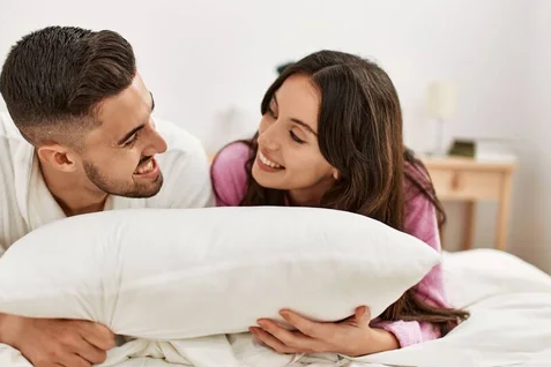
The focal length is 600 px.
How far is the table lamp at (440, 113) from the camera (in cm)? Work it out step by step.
Endpoints: (440, 80), (440, 155)
Actual size ≈ 32.8 cm
Size in pixels = 155 - 80 = 75 px
Depth = focal length * actual size / size in pixels = 600 * 32.8 / 75 = 262.4 cm
